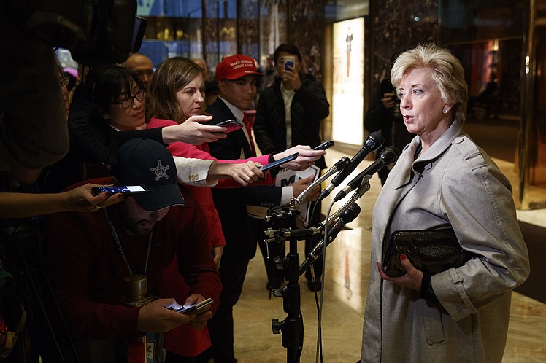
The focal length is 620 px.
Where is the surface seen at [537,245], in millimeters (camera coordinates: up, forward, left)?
(-572, 5567, -2367)

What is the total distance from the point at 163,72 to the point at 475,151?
1568mm

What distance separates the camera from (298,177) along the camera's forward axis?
2.77 metres

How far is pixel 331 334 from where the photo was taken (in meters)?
3.84

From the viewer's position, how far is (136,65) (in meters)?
4.07

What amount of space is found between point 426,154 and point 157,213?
3.11 feet

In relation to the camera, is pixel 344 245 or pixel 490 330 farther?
pixel 344 245

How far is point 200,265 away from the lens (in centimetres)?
232

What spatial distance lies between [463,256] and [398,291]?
0.27m

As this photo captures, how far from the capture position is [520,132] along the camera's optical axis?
6896 millimetres

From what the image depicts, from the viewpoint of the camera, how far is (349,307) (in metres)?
4.27

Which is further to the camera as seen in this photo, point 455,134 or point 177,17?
point 177,17

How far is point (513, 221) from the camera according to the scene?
6.65ft

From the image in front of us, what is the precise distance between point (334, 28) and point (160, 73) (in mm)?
7658

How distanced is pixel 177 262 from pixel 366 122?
327 cm

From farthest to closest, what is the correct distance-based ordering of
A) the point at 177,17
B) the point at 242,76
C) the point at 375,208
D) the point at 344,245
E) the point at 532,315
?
1. the point at 177,17
2. the point at 344,245
3. the point at 532,315
4. the point at 242,76
5. the point at 375,208

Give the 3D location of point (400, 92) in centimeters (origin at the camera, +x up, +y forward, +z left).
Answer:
(32, 227, -47)

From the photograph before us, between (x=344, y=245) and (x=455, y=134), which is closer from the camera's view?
(x=455, y=134)

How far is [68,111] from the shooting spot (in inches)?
112

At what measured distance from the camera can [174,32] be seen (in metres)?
13.4

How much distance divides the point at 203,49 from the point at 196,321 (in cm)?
1217

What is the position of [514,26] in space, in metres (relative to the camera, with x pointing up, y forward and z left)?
(1.70, 6.82, -2.64)

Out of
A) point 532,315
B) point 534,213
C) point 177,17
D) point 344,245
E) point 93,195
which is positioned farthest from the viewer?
point 177,17
